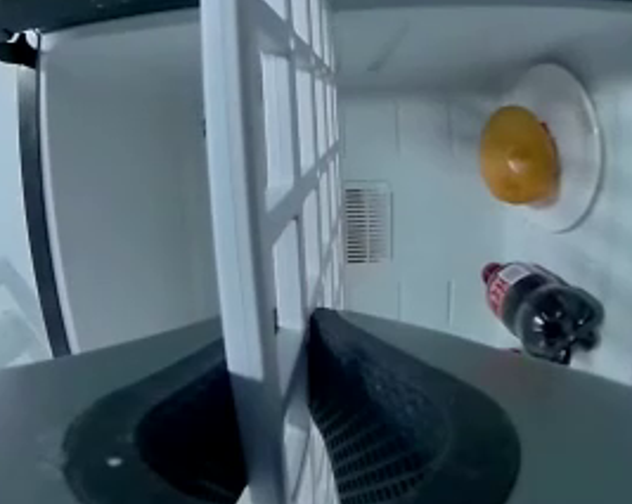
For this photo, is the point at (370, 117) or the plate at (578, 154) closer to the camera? The plate at (578, 154).
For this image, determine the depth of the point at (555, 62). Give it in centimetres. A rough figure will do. 24 centimetres.
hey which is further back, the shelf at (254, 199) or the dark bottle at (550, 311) The dark bottle.
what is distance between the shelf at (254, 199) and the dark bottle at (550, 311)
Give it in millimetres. 278 millimetres.
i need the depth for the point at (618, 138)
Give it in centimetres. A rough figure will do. 21 centimetres.
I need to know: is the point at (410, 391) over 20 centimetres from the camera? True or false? False.
